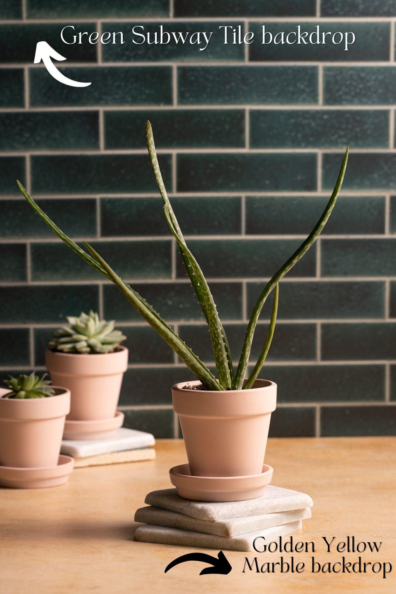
open gripper how much for the terracotta pot at column 225, row 428 (cm)? Round it.
=> 7 centimetres.
From end to end, how long is the pink saucer at column 219, row 485 (cm)? Round it.
=> 7 centimetres.
How much is the distance from the terracotta pot at column 225, row 428 to the aloe vera plant at column 202, row 290 (cm)? Round it.
=> 11 centimetres.
